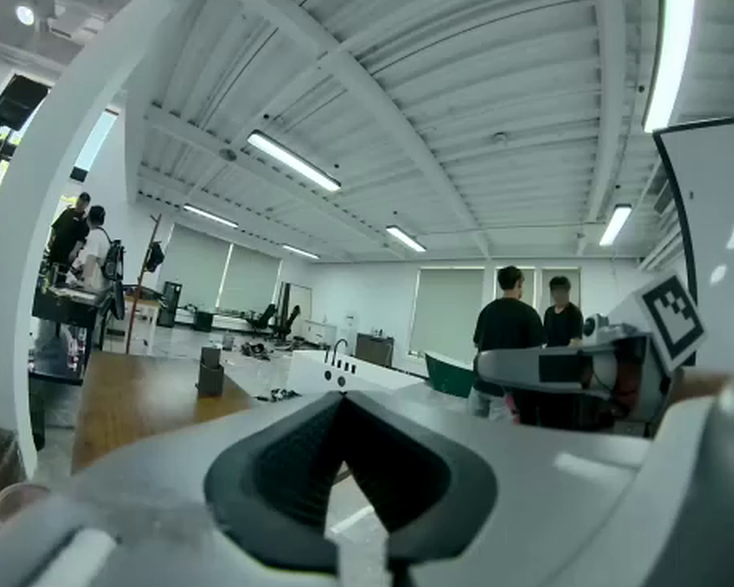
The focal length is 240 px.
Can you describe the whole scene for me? This is a wide view of a bright, open indoor space with white walls, a white beamed ceiling and long strip lights. A dark gripper is in the foreground, with a brown wooden surface to the left and a black-and-white square marker on a device to the right. Some people are standing around, and various equipment and items are spread across the floor further back.
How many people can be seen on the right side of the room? Two people can be seen on the right side.
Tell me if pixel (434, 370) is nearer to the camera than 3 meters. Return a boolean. False
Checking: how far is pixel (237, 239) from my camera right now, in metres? 4.67 meters
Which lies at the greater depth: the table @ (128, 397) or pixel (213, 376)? Pixel (213, 376)
